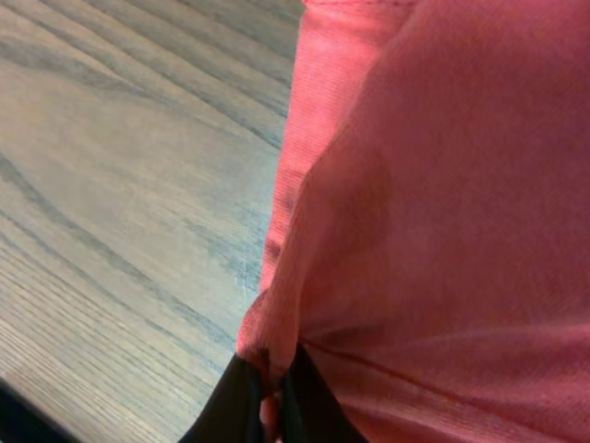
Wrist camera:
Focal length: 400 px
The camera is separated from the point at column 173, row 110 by 119 millimetres.
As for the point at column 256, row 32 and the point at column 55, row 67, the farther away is the point at column 55, row 67.
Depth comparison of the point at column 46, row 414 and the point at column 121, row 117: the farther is the point at column 46, row 414.
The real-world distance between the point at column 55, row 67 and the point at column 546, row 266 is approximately 156 millimetres.
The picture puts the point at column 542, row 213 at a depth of 91 millimetres.
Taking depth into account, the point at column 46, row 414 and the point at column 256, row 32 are 234 millimetres apart.
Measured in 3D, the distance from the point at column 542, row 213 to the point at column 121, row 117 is 122 millimetres.
